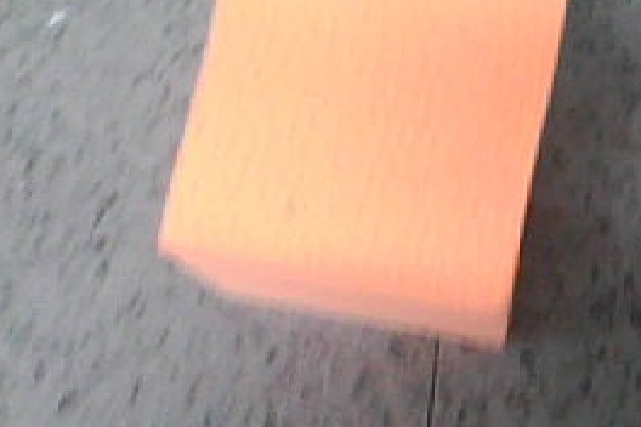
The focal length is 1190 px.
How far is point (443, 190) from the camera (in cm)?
19.6
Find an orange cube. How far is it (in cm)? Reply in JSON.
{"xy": [353, 175], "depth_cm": 19.9}
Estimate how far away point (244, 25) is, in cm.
20.9
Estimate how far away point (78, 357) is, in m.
0.256
